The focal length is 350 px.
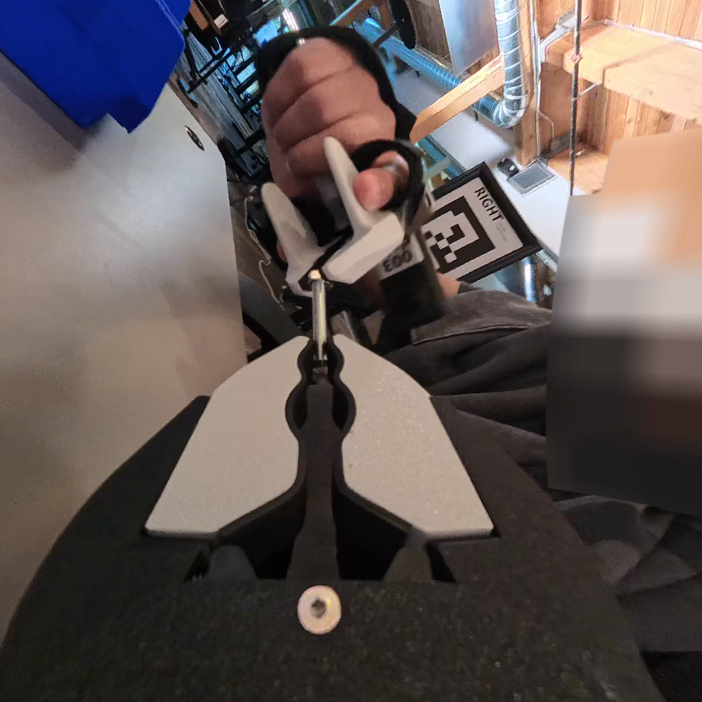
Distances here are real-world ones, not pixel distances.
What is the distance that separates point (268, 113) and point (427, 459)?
21.4 centimetres

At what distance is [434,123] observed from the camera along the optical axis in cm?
403.9

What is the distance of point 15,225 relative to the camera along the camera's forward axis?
165 millimetres

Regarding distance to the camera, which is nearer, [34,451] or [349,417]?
[349,417]

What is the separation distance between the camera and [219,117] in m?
3.897

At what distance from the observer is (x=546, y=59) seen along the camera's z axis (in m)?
3.683

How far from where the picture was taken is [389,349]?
1.473 feet

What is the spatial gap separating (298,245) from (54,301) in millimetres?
125

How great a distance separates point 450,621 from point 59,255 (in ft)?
0.768

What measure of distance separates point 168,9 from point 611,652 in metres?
0.536

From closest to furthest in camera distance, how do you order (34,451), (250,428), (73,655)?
(73,655) → (250,428) → (34,451)

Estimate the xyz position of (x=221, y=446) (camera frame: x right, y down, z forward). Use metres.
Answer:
(-0.030, 0.022, 0.076)

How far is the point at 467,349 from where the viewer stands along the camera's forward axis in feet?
1.428

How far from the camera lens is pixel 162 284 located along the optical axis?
0.252m

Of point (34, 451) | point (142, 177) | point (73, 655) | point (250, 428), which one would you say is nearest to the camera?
point (73, 655)

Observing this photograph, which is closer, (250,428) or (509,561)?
(509,561)

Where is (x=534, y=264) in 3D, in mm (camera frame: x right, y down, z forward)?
(2168, -1016, 4453)

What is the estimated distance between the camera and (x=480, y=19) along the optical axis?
370.2 centimetres

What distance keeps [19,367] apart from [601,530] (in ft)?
1.199

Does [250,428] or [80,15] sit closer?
[250,428]

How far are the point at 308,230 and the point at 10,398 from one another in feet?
0.525

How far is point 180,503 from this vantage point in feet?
0.209

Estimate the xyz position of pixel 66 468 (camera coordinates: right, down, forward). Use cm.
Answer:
(-11.6, 4.8, 13.1)
